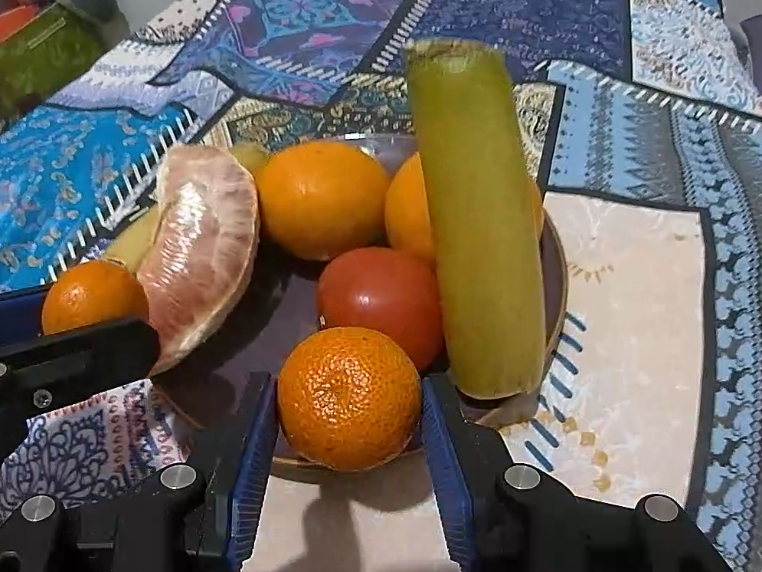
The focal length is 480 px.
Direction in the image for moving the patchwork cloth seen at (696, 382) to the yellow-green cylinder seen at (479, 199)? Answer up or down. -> Up
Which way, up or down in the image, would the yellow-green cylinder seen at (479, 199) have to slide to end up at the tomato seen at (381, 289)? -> Down
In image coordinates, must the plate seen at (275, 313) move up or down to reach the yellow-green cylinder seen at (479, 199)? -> Up
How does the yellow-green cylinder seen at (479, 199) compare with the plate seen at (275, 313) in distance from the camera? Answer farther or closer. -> Closer
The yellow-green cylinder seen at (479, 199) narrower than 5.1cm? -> Yep
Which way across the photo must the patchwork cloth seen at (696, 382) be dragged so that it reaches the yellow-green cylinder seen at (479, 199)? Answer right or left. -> Left
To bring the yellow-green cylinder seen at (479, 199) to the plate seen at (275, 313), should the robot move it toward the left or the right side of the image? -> Left
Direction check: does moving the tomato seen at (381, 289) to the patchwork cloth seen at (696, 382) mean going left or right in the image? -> Right
